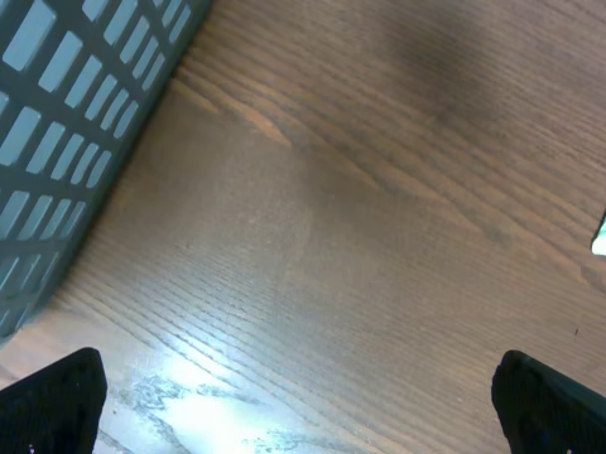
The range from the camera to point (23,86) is 15.6 cm.
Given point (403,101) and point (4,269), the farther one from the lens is point (403,101).
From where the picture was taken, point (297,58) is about 32.0 cm away.
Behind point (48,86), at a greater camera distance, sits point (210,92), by 14.7 cm.
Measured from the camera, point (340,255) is 31.2 cm away.
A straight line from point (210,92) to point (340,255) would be 16.1 cm long.
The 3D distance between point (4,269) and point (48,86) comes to 10.2 cm.
